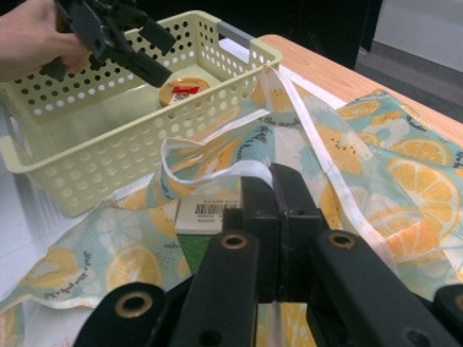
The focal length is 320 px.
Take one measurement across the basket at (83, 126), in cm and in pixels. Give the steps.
True size ≈ 29.1 cm
Edge pixels: (6, 162), (277, 51)
Size in the image = sqrt((277 - 6)^2 + (162 - 51)^2) = 293 px
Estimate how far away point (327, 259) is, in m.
0.066
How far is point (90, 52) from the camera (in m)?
0.323
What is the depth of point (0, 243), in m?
0.309
